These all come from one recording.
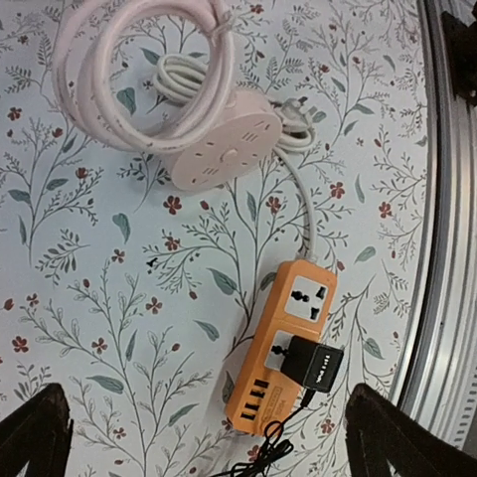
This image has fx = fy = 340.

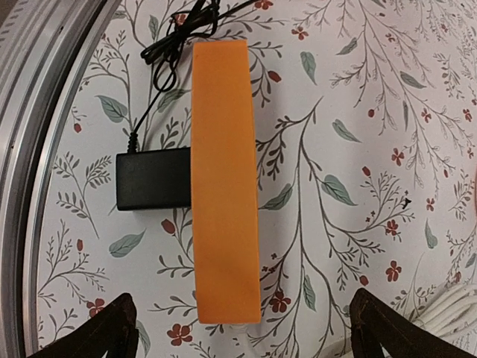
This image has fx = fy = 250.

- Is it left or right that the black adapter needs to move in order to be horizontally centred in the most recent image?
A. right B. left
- A
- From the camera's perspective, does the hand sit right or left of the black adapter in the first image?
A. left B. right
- A
